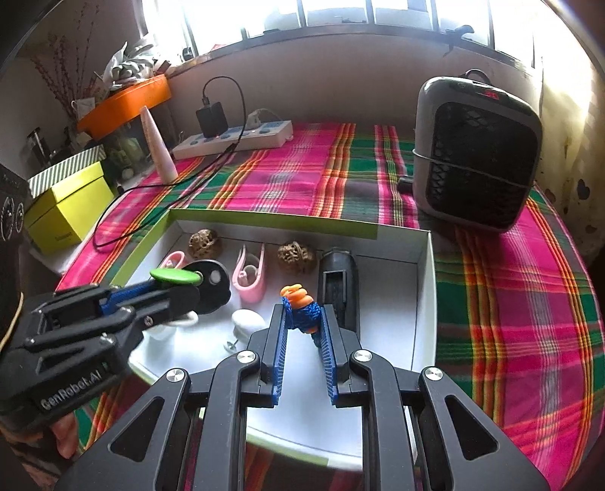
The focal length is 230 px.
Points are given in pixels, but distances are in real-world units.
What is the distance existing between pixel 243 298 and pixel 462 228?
0.20 meters

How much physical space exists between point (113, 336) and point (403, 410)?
0.11 metres

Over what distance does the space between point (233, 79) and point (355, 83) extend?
276 millimetres

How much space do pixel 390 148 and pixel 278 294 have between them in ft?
0.92

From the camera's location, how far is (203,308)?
0.510ft

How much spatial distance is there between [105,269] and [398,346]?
33.5 centimetres

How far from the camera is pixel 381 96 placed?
1.234 feet

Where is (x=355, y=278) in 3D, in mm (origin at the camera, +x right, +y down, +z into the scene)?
(35, 16, 146)

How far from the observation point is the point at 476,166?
13.4 cm

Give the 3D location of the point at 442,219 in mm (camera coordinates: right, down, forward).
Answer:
(132, -31, 187)

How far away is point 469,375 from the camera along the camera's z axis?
0.10 m

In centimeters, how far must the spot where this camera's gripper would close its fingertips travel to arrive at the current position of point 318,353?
2.8

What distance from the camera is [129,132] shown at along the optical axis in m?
0.38

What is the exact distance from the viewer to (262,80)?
0.41 m

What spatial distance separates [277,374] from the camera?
2.93 inches

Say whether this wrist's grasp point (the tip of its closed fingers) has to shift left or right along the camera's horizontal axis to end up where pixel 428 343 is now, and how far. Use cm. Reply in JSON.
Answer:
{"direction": "right", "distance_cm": 6.5}

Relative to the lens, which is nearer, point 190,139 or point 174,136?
point 190,139

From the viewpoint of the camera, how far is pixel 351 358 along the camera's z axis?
3.05 inches

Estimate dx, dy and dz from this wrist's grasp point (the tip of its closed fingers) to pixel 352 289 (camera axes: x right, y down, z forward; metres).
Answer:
(0.031, -0.014, 0.010)

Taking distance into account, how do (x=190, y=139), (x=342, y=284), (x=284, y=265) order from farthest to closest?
1. (x=190, y=139)
2. (x=284, y=265)
3. (x=342, y=284)

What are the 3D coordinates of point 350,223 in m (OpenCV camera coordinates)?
(0.035, -0.021, 0.159)

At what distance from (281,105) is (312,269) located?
44.4 centimetres

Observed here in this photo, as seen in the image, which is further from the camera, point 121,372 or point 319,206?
point 319,206

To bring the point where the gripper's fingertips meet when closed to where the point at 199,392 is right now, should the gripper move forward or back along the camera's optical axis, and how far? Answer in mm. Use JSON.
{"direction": "back", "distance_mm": 67}

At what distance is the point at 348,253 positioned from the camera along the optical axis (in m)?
0.16

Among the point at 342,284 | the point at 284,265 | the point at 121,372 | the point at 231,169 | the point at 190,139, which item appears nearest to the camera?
the point at 121,372

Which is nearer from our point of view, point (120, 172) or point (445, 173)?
point (445, 173)
